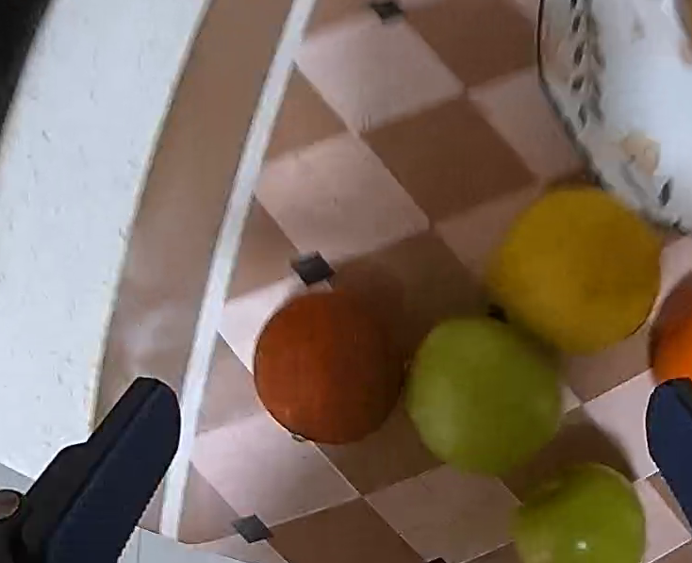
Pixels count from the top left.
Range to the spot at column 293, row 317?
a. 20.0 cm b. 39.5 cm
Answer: a. 20.0 cm
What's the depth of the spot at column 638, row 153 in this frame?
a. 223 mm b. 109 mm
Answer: a. 223 mm
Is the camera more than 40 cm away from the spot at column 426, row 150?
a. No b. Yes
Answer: a. No
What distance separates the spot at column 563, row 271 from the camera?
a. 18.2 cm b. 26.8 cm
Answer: a. 18.2 cm
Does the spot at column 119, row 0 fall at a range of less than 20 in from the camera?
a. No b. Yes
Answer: b. Yes
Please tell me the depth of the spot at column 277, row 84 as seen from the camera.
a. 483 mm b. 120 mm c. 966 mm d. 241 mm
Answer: d. 241 mm
